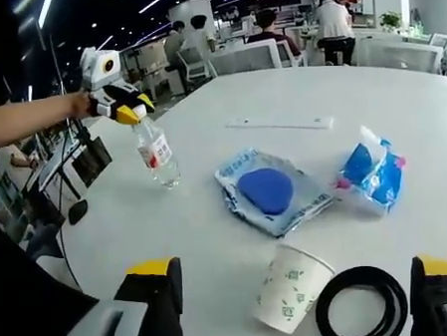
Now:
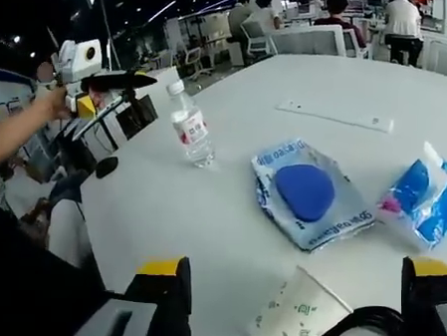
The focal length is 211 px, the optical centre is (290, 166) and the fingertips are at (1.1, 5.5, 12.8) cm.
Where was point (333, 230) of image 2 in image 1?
[299, 214]
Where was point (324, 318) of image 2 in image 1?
[313, 281]
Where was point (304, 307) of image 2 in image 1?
[293, 273]
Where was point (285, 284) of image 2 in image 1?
[271, 262]
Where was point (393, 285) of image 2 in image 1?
[364, 246]
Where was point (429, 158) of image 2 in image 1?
[367, 138]
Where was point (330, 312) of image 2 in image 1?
[316, 275]
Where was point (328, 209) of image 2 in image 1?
[290, 200]
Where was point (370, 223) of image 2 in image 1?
[329, 202]
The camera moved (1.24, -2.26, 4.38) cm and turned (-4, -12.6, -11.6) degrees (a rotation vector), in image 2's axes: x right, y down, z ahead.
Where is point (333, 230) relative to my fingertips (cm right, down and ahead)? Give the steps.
Match in image 1: (299, 214)
Lens distortion: too large to triangulate
Depth ≈ 24.5 cm
Right of the camera ≈ 5.1 cm
Down from the camera ≈ 7.9 cm
Offset = (right, down, depth) - fingertips = (5.1, 7.9, 24.5) - (1.1, 5.5, 12.8) = (4.0, 2.4, 11.7) cm
Between the fingers? no
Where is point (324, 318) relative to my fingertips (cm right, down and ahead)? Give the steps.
Match in image 1: (313, 281)
Lens distortion: too large to triangulate
Depth ≈ 13.9 cm
Right of the camera ≈ 2.7 cm
Down from the camera ≈ 12.5 cm
Offset = (right, down, depth) - fingertips = (2.7, 12.5, 13.9) - (1.1, 5.5, 12.8) = (1.6, 7.0, 1.1) cm
Between the fingers? no
